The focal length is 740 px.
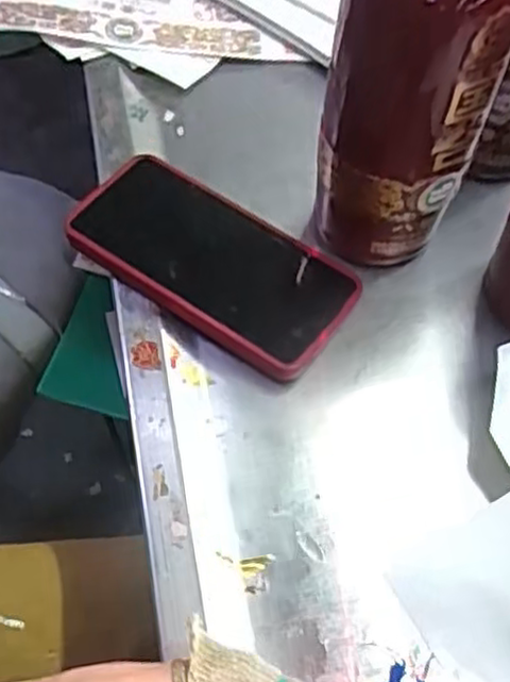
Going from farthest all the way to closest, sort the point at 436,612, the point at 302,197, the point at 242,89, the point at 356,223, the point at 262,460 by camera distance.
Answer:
1. the point at 242,89
2. the point at 302,197
3. the point at 356,223
4. the point at 262,460
5. the point at 436,612

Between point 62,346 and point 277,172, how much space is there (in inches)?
12.69

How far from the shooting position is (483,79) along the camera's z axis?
0.378 metres

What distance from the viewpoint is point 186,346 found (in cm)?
43.7

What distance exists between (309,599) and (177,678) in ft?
0.449

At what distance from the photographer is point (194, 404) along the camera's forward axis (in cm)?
41.2

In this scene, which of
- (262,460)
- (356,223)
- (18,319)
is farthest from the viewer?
(18,319)

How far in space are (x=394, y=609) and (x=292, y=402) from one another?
12.7 cm

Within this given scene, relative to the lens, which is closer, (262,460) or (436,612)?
(436,612)

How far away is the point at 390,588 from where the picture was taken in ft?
1.158

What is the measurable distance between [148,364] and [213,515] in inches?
3.93

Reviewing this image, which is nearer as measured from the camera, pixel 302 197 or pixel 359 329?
pixel 359 329

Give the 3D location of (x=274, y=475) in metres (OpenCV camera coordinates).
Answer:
(0.011, 0.073, 0.388)

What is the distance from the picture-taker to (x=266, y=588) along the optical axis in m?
0.351

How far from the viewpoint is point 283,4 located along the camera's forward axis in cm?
60.2

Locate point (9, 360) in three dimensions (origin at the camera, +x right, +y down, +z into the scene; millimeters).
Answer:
(-244, 23, 733)

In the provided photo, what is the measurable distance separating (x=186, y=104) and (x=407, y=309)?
0.219 m

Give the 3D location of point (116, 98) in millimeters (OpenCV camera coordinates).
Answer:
(-95, -155, 547)

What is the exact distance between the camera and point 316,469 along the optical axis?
38.9 cm

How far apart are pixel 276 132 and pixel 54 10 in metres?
0.191

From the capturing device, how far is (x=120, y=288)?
454 millimetres

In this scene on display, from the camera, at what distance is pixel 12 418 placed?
2.400ft

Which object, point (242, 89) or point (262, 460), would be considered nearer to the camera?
point (262, 460)
